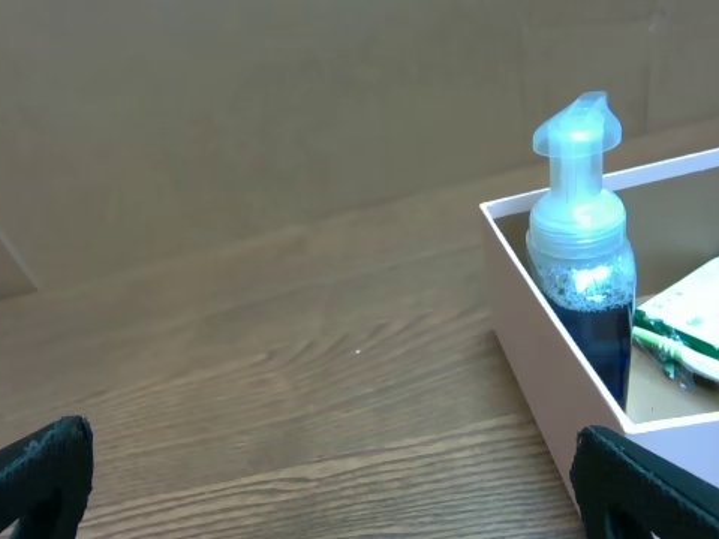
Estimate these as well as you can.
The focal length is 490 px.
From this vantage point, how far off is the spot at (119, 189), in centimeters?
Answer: 57.5 centimeters or so.
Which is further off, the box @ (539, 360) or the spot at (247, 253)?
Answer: The spot at (247, 253) is the farther one.
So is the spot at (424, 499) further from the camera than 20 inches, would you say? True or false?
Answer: False.
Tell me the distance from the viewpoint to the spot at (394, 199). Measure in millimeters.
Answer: Roughly 611 millimeters.
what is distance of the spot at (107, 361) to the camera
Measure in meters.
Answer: About 0.450 meters.
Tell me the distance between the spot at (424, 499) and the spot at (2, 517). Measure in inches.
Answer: Approximately 9.1 inches.
